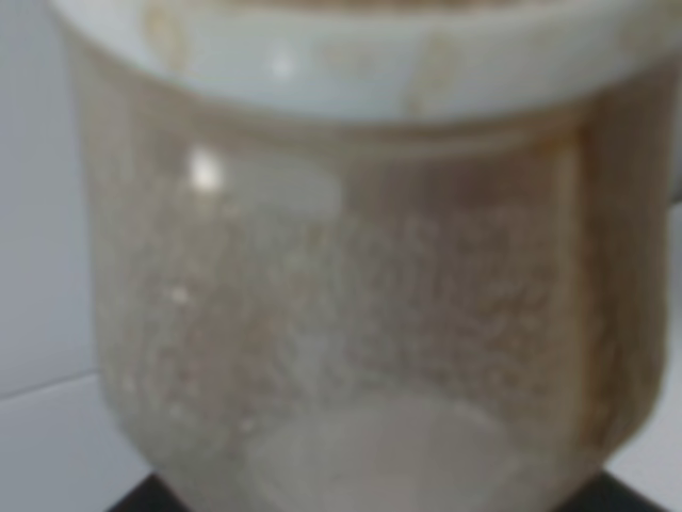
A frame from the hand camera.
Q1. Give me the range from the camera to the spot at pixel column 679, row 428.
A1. 10 in

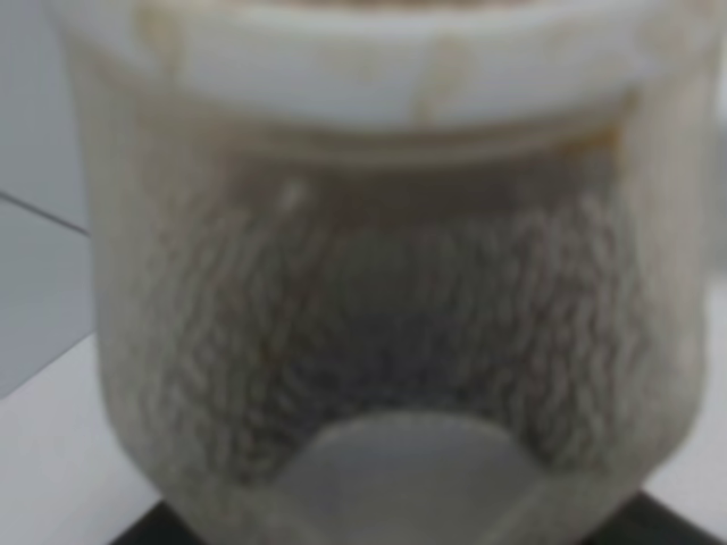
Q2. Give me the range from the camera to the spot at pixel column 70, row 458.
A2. 11 in

